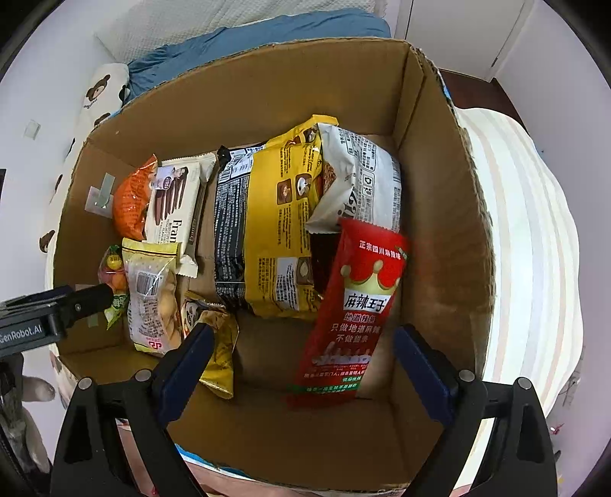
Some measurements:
Comparing how far the surface at 478,117 and the red spicy-strip packet located at 355,306 are from the camera, the nearer is the red spicy-strip packet located at 355,306.
Looking at the surface at 256,162 and the surface at 403,403, the one further back is the surface at 256,162.
The distance between the lens and the surface at 160,117 is 163 mm.
As far as I can tell, the surface at 488,188 is 159 mm from the camera.
Between the surface at 336,444 and the surface at 217,406, the object deeper in the scene is the surface at 217,406.
Measured in 3D, the distance from the red spicy-strip packet located at 355,306 to the surface at 403,403 is 86 mm.
